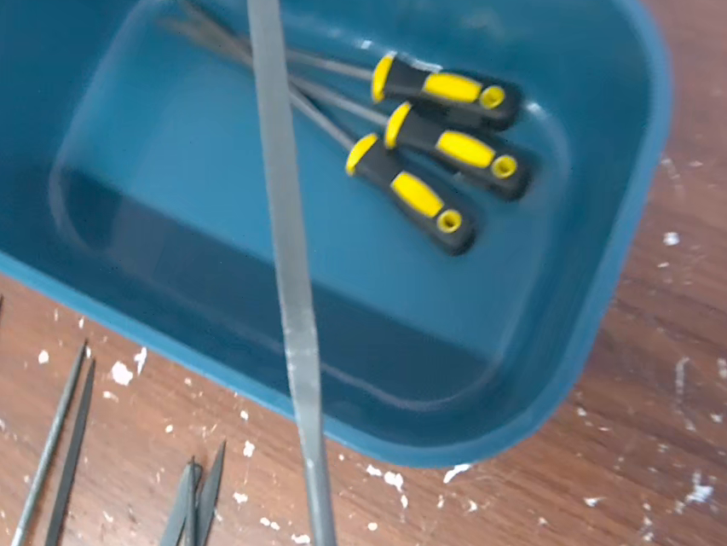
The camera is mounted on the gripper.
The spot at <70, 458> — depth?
23.5 centimetres

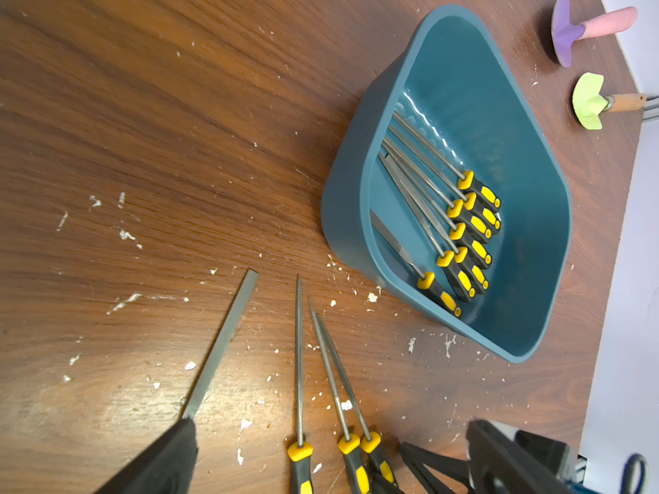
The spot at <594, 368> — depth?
58.0 centimetres

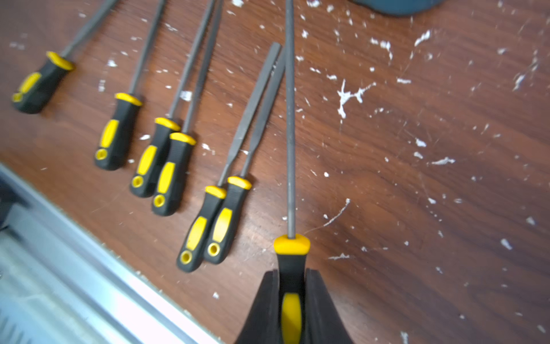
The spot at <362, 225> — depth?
14.0 centimetres

